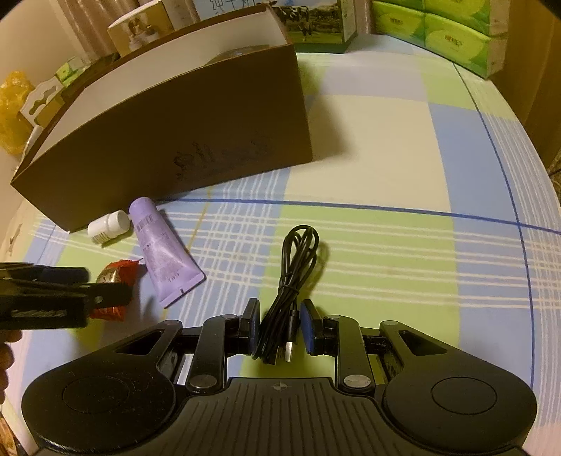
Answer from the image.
* **lens-to-point [201, 346] distance:** 7.4cm
* **lens-to-point [337, 244] distance:** 19.1cm
* **lens-to-point [385, 293] distance:** 16.6cm
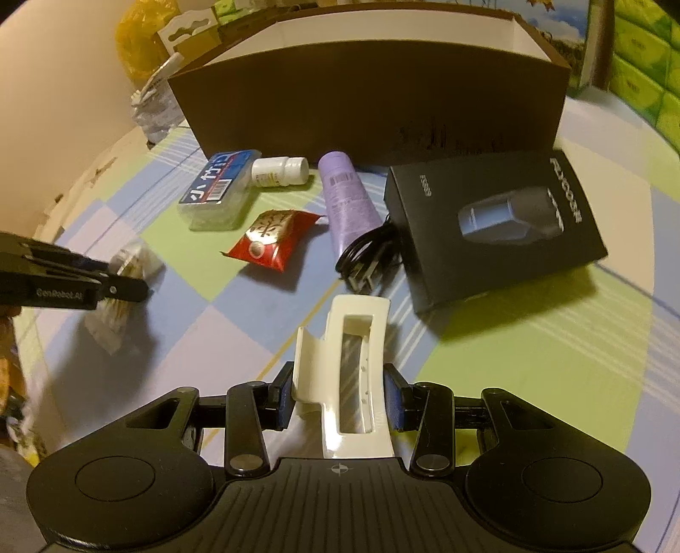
* **lens-to-point [116, 217] distance:** 30.8cm
* **lens-to-point [87, 434] distance:** 17.0cm
* **lens-to-point [457, 402] distance:** 8.7cm
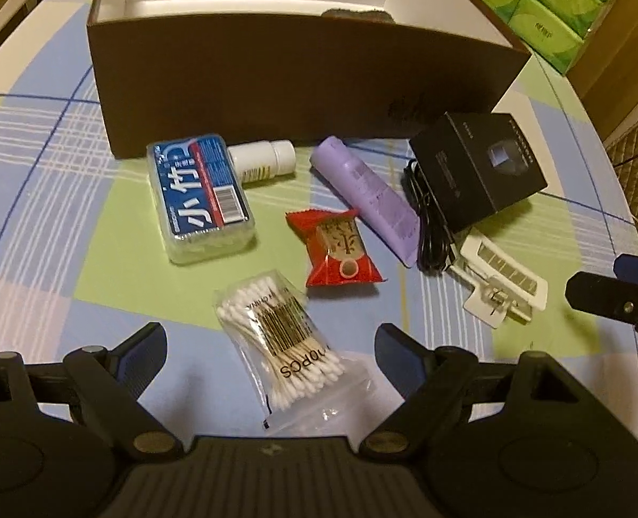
* **lens-to-point [521, 20] distance:** 51.6cm
* **lens-to-point [166, 28] distance:** 17.6cm
* **lens-to-point [441, 317] distance:** 27.1cm
